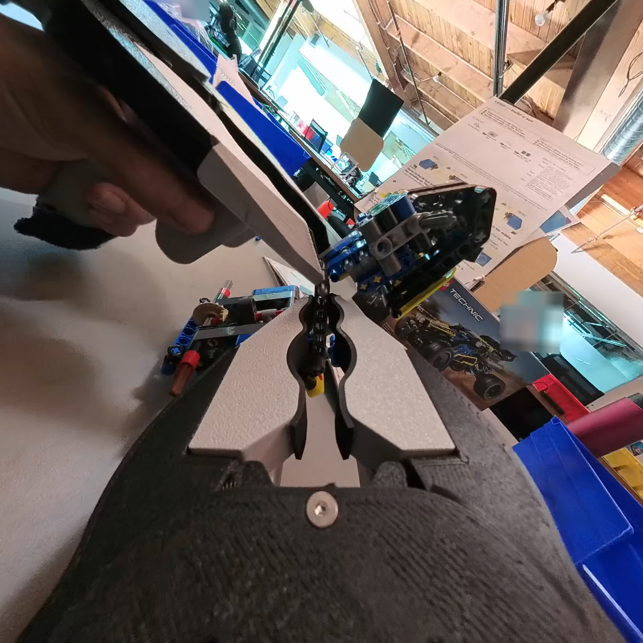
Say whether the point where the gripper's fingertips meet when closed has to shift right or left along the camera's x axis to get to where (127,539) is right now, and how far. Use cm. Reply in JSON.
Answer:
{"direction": "left", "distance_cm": 3.5}

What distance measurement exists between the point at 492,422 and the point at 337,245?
610 millimetres

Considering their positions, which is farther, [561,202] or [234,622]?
[561,202]

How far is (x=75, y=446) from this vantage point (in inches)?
4.26

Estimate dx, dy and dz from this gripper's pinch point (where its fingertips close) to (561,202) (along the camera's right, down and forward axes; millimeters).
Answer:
(445, -206, 347)

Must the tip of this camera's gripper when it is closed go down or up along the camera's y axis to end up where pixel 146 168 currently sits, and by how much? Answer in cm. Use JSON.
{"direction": "up", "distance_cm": 4.4}

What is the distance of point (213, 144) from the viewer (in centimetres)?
9.4

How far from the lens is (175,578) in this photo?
4.1 centimetres

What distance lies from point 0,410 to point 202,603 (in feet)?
0.393

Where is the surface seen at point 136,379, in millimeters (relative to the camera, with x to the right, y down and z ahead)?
(-97, 30, 141)

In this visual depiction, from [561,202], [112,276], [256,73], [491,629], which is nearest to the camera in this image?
[491,629]

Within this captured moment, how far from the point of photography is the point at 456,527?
0.047m

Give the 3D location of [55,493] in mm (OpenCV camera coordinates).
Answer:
(-95, 61, 96)

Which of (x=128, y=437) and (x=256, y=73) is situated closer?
(x=128, y=437)

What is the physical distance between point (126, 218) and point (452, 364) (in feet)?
1.336

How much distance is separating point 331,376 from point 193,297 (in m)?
0.144

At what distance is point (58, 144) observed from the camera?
4.13 inches

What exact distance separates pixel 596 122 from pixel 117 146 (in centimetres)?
461.7

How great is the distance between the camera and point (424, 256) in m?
0.119

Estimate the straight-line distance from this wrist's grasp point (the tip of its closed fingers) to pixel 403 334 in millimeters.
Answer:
303

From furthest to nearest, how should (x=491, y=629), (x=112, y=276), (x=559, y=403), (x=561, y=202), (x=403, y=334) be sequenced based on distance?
(x=559, y=403)
(x=561, y=202)
(x=403, y=334)
(x=112, y=276)
(x=491, y=629)

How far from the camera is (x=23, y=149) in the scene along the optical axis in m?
0.108

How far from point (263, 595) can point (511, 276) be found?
566 mm

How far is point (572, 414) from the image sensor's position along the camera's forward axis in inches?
55.34

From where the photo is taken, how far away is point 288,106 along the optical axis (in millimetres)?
4950

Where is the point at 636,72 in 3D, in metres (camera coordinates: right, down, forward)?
(2.542, -2.007, 2.175)

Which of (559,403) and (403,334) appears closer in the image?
(403,334)
